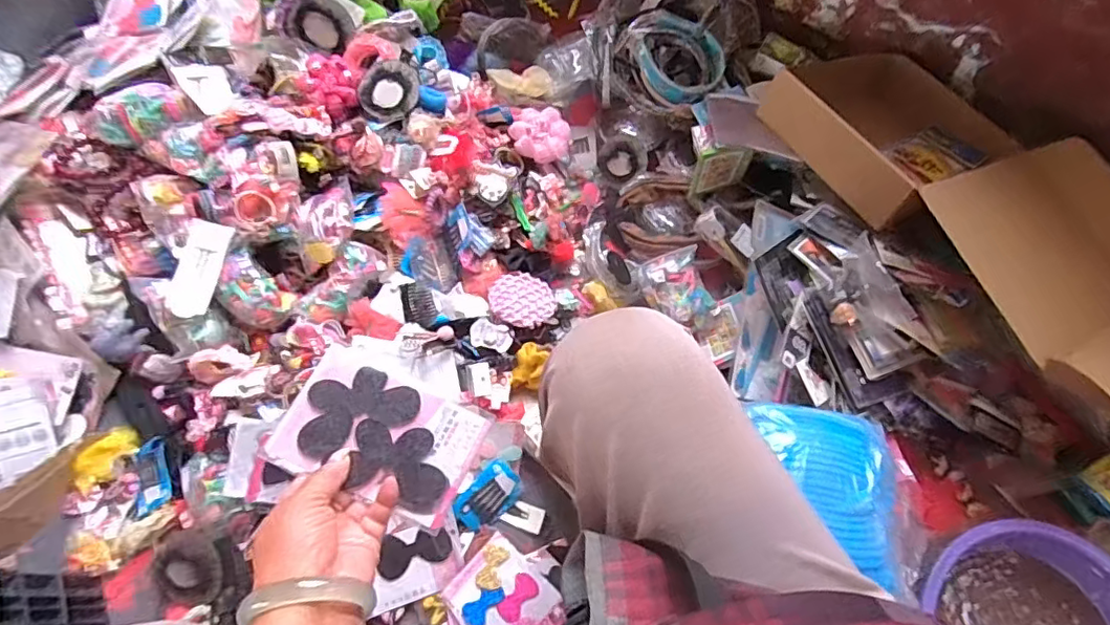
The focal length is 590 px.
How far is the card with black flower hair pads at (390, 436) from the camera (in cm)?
45.2
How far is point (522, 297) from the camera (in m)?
0.851
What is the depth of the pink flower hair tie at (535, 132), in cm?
95.5
